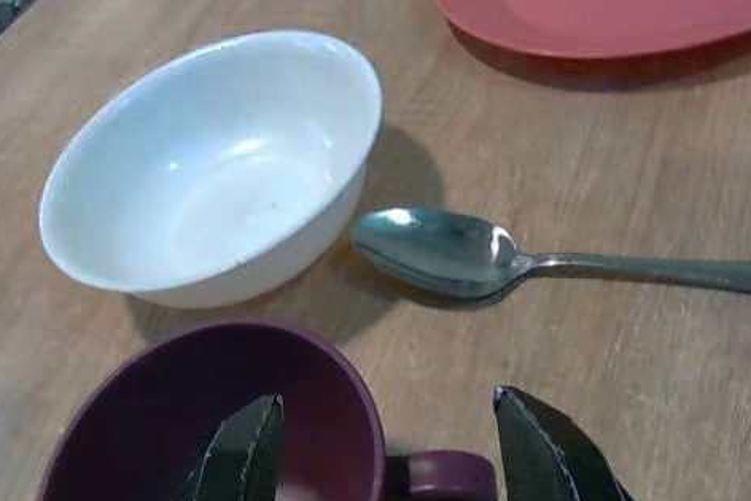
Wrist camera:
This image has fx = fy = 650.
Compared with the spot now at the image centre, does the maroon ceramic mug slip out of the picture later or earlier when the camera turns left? later
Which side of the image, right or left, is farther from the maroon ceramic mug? right
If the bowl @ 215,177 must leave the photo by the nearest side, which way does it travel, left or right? left
